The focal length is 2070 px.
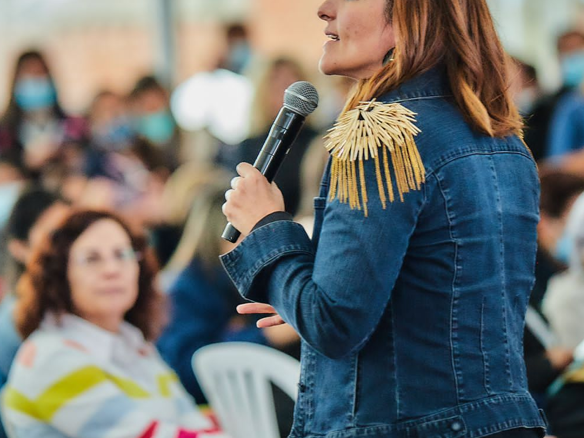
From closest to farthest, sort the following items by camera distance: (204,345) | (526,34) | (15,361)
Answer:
(15,361) → (204,345) → (526,34)

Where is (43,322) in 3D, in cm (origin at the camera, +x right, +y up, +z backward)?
(-60, -25, -496)

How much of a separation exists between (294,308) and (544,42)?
1582 centimetres

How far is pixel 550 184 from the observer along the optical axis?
294 inches

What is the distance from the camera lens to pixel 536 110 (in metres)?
11.5

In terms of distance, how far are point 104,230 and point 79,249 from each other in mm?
108

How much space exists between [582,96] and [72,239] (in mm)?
5317

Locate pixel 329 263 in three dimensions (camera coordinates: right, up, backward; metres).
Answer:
(0.05, -0.06, -2.67)

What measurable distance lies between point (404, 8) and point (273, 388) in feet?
10.5

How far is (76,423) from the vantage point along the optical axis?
444 centimetres

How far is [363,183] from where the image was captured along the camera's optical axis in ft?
8.82

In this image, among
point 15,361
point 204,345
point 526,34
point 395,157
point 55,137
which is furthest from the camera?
point 526,34

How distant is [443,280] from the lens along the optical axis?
8.98 ft

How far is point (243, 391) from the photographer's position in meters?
5.81

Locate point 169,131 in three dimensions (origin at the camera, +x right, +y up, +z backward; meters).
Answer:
(-0.70, 0.50, -11.78)

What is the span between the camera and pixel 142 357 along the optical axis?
505cm

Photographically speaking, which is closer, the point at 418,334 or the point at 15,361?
the point at 418,334

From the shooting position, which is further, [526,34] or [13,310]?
[526,34]

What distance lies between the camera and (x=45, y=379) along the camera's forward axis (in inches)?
180

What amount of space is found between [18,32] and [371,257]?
14.1m

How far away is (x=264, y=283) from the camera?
2814 millimetres

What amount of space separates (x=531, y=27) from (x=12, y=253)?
466 inches

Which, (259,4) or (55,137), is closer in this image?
(55,137)
